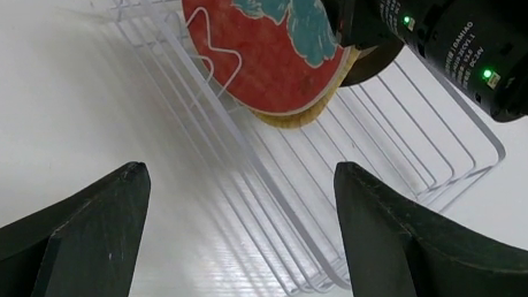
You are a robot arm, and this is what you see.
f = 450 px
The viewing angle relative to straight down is 41°.
